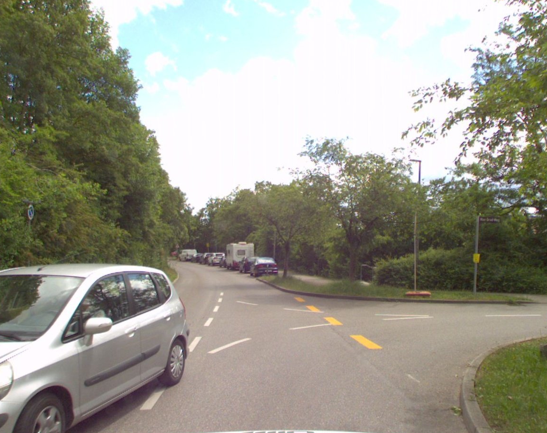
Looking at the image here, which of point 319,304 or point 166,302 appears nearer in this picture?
point 166,302

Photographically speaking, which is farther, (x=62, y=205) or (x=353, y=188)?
(x=353, y=188)

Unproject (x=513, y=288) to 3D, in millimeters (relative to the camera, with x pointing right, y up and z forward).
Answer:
(9451, -2845, 18104)

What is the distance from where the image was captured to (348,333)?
944 centimetres

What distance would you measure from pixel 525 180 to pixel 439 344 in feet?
10.4

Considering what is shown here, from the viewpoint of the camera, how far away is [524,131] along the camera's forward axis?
244 inches

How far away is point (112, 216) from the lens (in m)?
19.1

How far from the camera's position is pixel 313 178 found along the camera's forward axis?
20407 millimetres

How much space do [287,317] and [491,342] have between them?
5.30 m

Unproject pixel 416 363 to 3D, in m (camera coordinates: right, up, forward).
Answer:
(2.09, -2.12, 6.62)

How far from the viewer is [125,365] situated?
4352 millimetres

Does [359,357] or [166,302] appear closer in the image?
[166,302]

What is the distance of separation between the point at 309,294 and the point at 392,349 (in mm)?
11290

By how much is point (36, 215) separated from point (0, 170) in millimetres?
3818

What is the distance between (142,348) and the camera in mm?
4749

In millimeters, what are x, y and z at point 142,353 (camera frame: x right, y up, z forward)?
(-1381, -1422, 4747)

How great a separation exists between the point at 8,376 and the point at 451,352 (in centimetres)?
643

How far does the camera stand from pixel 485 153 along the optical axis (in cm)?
585

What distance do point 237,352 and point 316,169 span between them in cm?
1237

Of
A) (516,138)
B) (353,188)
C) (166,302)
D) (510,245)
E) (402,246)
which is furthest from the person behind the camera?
(402,246)

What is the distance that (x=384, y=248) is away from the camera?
2780 centimetres

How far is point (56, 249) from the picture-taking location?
43.8 ft

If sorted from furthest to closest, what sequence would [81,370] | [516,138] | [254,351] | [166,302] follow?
[254,351] → [516,138] → [166,302] → [81,370]
